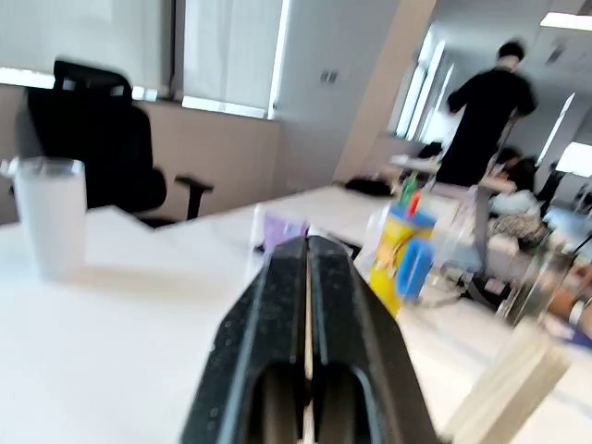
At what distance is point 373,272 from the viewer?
0.537 m

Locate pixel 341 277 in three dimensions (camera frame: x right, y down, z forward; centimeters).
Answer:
(1.0, 1.0, 6.7)

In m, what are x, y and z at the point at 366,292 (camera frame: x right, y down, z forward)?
(0.015, 0.014, 0.065)

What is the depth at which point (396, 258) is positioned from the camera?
49.0 centimetres

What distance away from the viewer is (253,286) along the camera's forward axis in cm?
6.6

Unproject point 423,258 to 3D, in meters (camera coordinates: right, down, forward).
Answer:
(0.188, 0.037, 0.434)

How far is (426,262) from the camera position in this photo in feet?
1.426

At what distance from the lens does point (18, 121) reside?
3.570 feet

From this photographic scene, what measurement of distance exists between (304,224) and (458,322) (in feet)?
1.249

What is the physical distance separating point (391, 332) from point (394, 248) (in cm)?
45.2

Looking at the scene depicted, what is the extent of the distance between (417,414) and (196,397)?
4.0 centimetres

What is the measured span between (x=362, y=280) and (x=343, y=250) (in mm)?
12

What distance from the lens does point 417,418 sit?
0.162 feet

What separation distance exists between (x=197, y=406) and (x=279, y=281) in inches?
1.14

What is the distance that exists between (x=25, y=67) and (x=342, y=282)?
176.1 centimetres

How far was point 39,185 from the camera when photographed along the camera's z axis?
0.391m

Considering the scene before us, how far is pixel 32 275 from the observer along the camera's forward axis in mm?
464

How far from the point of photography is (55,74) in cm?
109.8
